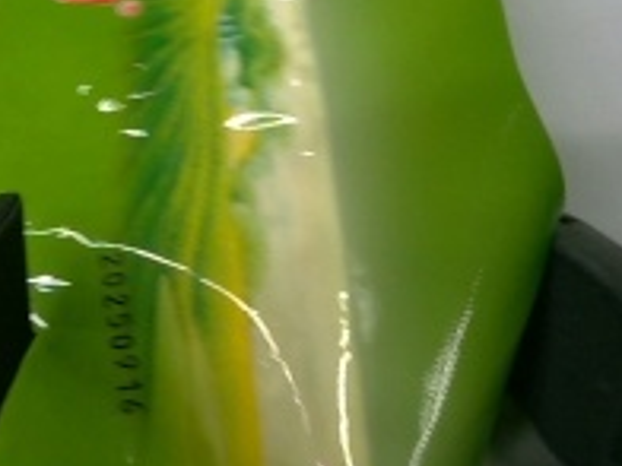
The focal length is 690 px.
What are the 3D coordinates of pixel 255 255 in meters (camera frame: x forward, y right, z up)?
(0.089, -0.007, -0.003)

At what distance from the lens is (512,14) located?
0.470ft

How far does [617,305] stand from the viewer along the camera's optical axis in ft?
0.26

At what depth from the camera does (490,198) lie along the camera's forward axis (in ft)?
0.30

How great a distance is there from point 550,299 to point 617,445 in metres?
0.02

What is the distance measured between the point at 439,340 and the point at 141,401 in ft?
0.13

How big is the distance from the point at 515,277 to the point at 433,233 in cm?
1.1

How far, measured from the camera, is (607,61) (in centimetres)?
13.3

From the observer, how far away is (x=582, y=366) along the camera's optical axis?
0.08 m

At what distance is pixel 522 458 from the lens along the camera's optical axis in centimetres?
9.6

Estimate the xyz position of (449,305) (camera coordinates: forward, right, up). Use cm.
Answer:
(8.6, 1.6, -0.9)

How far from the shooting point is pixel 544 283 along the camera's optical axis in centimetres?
9.0

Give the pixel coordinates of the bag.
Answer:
(233, 229)

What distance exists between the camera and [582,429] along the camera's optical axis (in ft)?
0.27

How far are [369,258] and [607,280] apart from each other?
0.083ft
